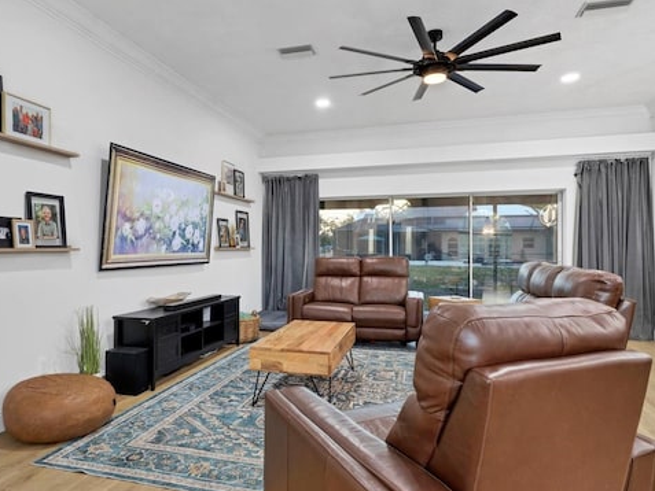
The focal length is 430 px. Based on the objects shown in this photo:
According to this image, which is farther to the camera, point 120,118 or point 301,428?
point 120,118

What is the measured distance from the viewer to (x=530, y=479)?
1.00 metres

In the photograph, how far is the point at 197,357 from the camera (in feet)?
12.4

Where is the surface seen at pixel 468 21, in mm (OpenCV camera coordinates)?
(1035, -1668, 3297)

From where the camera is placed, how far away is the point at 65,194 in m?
2.86

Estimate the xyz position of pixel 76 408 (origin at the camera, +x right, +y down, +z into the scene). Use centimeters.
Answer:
(-140, 91, 226)

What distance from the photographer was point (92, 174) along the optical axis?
10.2 feet

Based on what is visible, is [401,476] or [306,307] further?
[306,307]

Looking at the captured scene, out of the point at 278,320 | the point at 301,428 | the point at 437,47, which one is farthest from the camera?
the point at 278,320

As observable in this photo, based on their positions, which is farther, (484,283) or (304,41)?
(484,283)

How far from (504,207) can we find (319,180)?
2657 mm

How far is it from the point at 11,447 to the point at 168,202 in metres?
2.30

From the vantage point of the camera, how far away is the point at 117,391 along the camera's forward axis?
306cm

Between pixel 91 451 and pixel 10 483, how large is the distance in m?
0.38

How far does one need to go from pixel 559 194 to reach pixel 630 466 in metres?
5.45

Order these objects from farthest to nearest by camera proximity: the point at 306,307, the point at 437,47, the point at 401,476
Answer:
the point at 306,307, the point at 437,47, the point at 401,476

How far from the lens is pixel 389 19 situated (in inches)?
127

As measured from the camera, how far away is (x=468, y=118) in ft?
19.2

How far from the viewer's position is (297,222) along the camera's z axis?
6.45m

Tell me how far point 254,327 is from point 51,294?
2508mm

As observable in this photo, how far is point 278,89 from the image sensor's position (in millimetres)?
4652

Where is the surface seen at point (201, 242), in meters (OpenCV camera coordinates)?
(-1.39, -0.04, 4.55)

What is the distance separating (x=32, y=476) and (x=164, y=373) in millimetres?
1351
